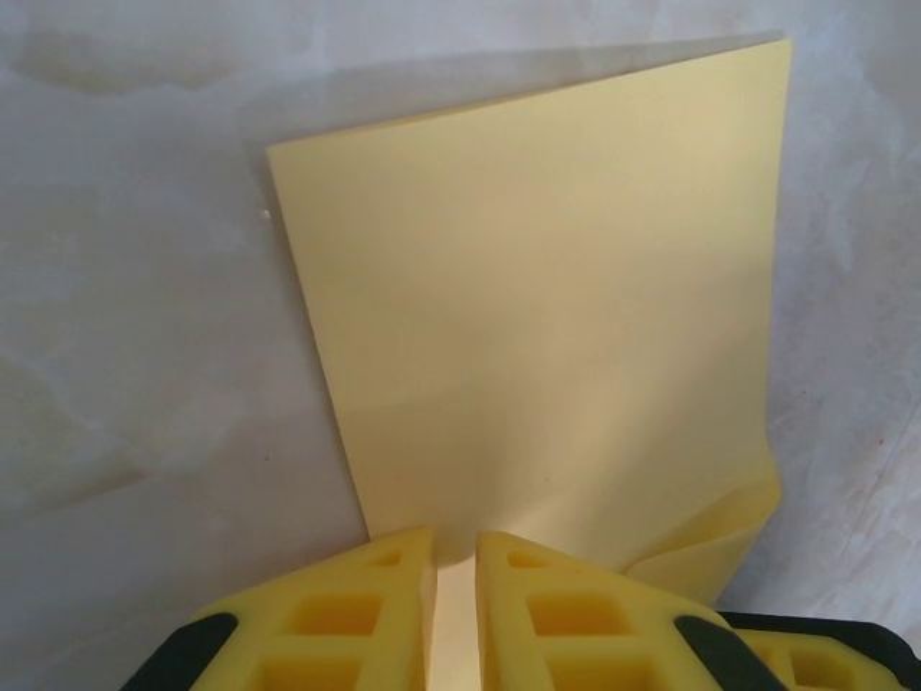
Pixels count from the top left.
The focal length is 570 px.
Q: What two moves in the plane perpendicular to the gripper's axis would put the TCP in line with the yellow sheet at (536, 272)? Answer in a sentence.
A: To center the yellow sheet at (536, 272) on the tool axis, the gripper moves 1.2 cm right and 4.4 cm up.
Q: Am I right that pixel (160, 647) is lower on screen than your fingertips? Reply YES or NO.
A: YES.
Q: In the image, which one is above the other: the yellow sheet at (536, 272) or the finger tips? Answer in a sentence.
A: In the image, the yellow sheet at (536, 272) is above the finger tips.
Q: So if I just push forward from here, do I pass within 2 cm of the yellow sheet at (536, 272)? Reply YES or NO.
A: NO
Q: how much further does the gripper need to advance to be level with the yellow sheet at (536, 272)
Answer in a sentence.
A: The forward offset of the yellow sheet at (536, 272) from the gripper's fingertips along the tool axis is 1.6 cm.
